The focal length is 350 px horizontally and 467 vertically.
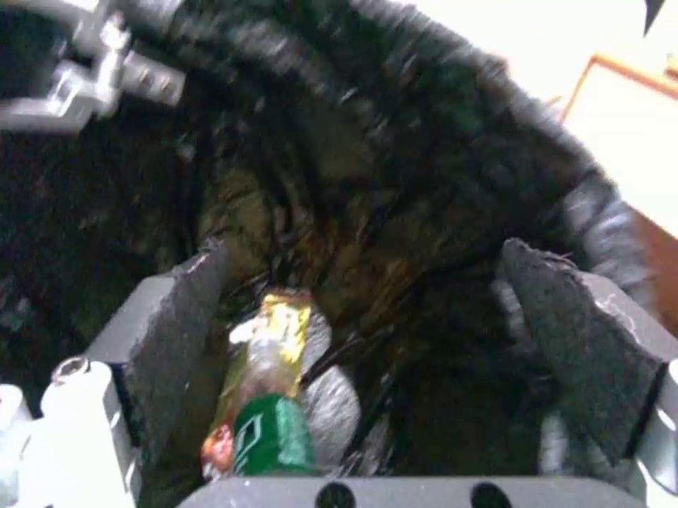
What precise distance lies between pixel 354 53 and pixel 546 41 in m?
0.610

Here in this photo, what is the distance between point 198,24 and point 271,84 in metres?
0.046

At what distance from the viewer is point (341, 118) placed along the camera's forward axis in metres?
0.223

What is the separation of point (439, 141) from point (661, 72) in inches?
26.96

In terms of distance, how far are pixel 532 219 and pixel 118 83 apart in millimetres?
200

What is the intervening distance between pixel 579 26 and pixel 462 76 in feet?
2.710

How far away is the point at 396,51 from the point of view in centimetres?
18.7

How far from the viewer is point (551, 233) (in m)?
0.171

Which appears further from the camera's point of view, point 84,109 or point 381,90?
point 381,90

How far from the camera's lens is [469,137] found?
0.644 ft

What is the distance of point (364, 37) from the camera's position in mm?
188

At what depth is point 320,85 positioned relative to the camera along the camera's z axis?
0.686 feet

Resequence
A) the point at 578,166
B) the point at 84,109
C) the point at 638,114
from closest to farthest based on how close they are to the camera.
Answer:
the point at 84,109
the point at 578,166
the point at 638,114

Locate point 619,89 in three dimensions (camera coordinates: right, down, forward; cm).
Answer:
(54.4, -23.8, 67.3)

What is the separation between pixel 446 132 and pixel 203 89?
144 mm

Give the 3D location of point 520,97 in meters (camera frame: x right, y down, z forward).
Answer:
(0.085, -0.055, 0.162)

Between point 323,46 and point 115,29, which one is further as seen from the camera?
point 323,46

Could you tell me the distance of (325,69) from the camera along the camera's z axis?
20.6 centimetres

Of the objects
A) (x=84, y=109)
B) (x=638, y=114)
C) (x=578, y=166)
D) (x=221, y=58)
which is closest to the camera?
(x=84, y=109)

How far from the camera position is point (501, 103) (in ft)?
0.561

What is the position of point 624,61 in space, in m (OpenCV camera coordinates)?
(0.546, -0.276, 0.664)

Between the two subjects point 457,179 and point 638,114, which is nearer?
point 457,179

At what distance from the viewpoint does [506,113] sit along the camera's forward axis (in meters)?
0.171
